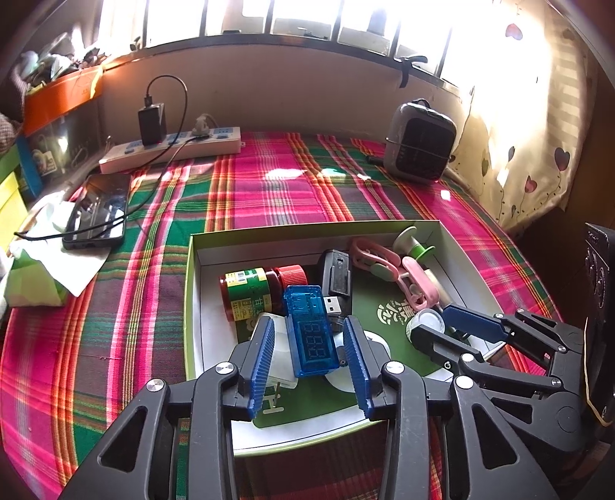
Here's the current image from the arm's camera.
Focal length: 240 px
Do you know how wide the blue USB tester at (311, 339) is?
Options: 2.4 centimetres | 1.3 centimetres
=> 2.4 centimetres
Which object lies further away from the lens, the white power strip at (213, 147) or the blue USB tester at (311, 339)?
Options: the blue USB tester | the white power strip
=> the white power strip
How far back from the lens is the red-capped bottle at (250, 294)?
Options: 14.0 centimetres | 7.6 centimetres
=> 14.0 centimetres
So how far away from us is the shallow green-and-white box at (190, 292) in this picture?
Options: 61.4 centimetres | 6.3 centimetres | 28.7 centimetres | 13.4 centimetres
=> 13.4 centimetres
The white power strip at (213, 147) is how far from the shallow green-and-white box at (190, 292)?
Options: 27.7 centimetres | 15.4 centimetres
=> 27.7 centimetres
